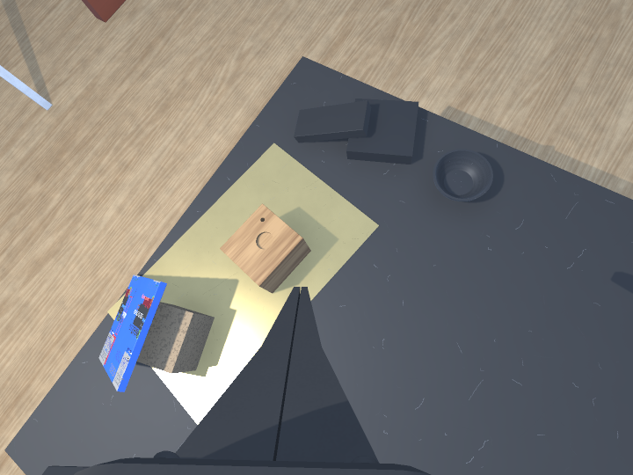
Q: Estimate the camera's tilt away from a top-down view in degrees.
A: 19°
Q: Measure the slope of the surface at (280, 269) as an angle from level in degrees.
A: 89°
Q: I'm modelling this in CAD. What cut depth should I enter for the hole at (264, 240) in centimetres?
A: 0.4 cm
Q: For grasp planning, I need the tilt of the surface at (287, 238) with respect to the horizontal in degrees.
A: 0°
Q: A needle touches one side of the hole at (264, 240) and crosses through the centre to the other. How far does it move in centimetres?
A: 2.4 cm
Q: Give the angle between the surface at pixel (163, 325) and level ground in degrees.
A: 0°
